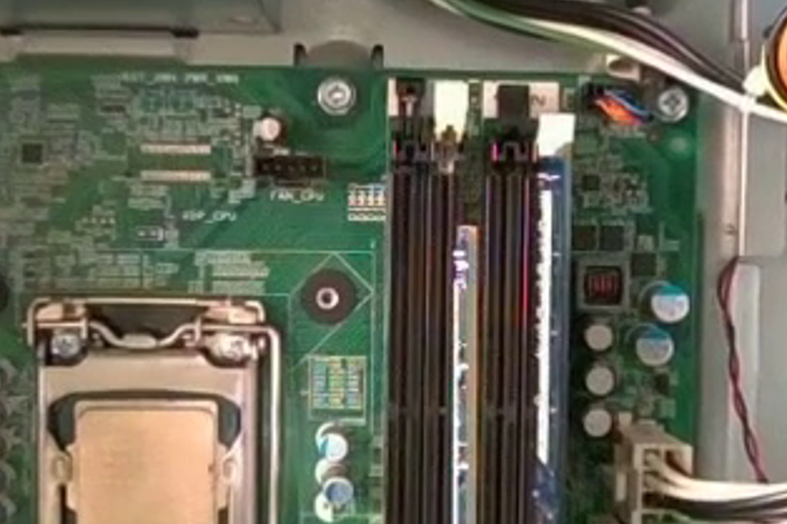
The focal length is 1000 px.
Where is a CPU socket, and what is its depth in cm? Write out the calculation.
Pixel: (149, 447)
Edge pixels: (38, 463), (259, 463)
Size in pixels = 259 - 38 = 221 px
Actual size ≈ 4.7 cm
Depth = focal length × actual size / size in pixels = 1000 × 4.7 / 221 = 21.3 cm
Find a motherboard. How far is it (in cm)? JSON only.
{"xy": [33, 407], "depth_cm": 21.2}
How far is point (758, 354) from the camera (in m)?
0.23
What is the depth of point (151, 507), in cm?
21.0
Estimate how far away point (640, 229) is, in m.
0.22
